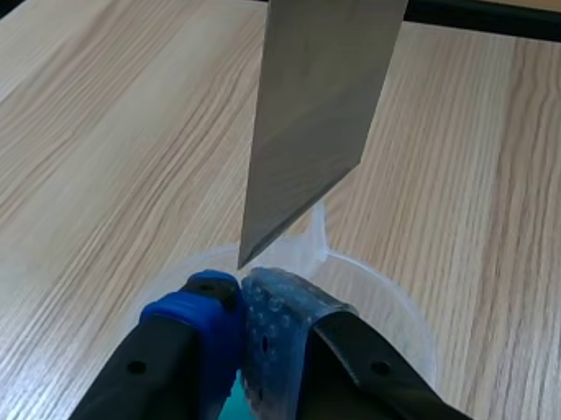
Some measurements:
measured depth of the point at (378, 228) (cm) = 35.8
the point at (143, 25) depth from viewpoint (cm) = 52.6
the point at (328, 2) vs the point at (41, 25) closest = point at (328, 2)
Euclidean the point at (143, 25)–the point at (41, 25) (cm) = 8.4
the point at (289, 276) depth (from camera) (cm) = 12.0
